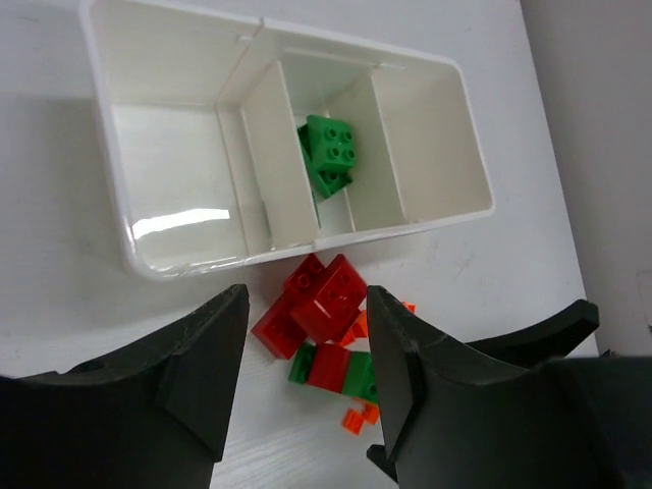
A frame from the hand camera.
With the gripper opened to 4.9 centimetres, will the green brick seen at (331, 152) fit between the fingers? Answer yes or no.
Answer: Yes
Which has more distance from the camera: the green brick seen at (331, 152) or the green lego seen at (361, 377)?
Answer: green brick
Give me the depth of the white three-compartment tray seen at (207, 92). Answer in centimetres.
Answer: 28.7
